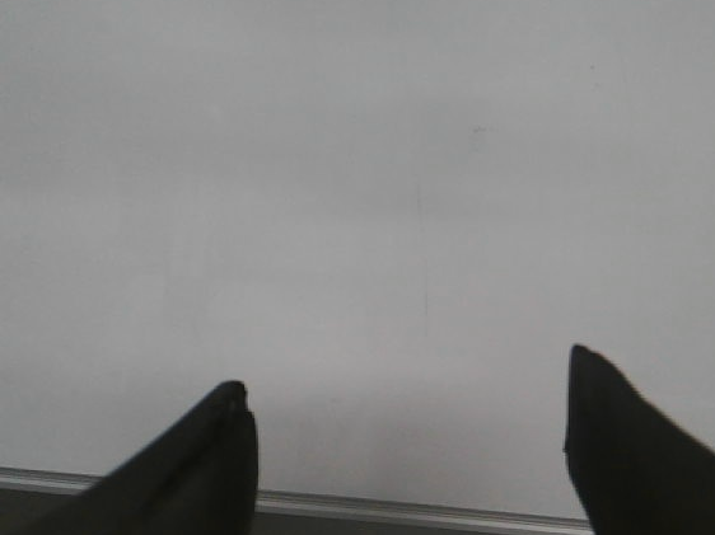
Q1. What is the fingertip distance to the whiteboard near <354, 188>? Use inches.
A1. 7.9 in

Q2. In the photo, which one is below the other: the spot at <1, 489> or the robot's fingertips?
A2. the spot at <1, 489>

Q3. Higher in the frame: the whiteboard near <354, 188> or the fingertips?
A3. the whiteboard near <354, 188>

